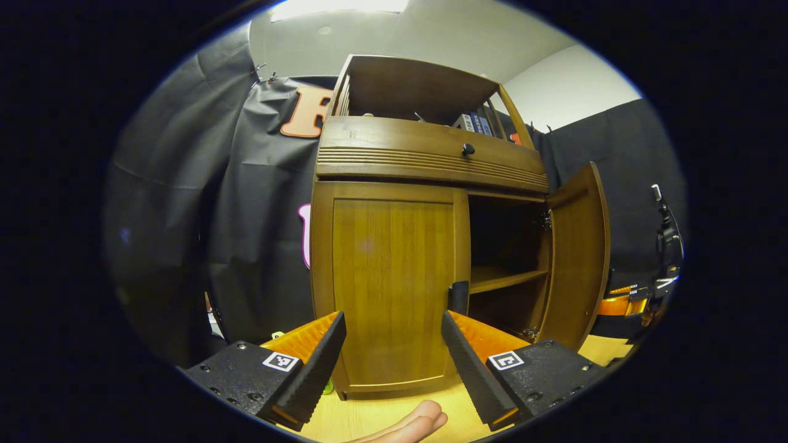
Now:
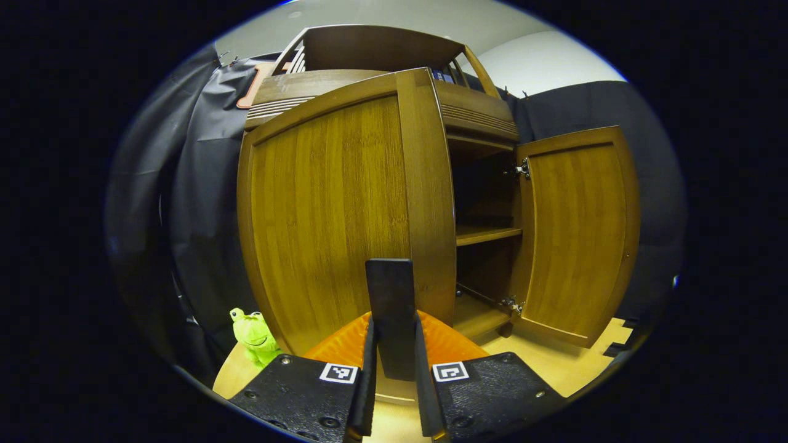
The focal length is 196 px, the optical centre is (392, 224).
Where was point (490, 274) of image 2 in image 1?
[514, 309]
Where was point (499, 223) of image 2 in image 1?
[526, 267]
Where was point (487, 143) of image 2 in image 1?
[522, 197]
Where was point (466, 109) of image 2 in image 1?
[507, 166]
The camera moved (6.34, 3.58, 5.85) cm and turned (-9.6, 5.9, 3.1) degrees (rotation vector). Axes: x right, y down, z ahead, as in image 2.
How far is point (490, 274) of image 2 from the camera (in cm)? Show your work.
In image 1: (514, 309)
Lens distortion: too large to triangulate
Estimated depth ≈ 50.7 cm
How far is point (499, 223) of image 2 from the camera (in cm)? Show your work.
In image 1: (526, 267)
Lens distortion: too large to triangulate
Estimated depth ≈ 44.3 cm
